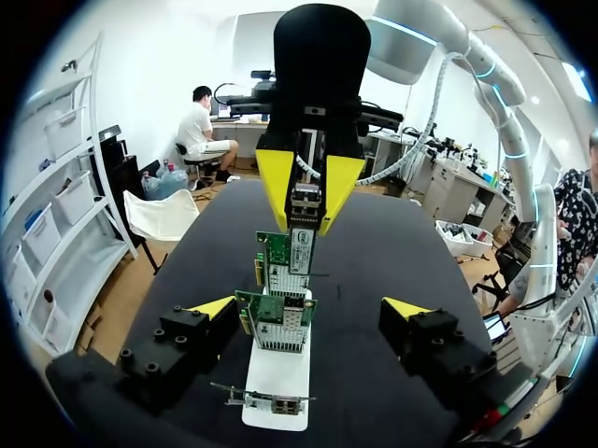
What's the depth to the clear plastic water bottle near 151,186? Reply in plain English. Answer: Around 53 inches.
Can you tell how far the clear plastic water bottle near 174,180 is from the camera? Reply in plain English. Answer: Its depth is about 58 inches.
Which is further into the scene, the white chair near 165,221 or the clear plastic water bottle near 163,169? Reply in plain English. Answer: The more distant is the clear plastic water bottle.
